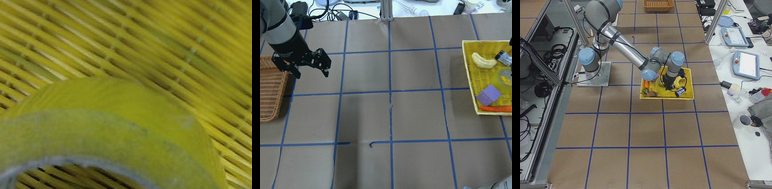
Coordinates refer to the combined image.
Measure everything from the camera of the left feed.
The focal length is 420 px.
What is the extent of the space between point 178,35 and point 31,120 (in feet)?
0.310

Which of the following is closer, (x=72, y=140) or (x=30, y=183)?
(x=72, y=140)

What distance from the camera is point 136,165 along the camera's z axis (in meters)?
0.127

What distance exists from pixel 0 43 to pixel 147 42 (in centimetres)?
7.0

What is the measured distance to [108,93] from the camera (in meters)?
0.143

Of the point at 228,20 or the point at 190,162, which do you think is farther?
the point at 228,20

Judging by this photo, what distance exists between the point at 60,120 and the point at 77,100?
0.010 m

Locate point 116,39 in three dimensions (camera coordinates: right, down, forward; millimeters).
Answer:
(-4, -26, 201)

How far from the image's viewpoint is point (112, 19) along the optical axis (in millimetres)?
200

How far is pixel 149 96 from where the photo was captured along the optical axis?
0.155 m

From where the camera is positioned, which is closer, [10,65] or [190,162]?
[190,162]

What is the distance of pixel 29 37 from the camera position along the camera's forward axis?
0.675ft

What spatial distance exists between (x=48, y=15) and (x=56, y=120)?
91 millimetres

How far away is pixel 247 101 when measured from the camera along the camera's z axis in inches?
7.92

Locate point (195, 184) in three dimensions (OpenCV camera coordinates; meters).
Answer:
(0.021, 0.028, 0.127)

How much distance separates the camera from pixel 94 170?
0.713 feet

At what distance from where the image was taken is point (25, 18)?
0.670ft
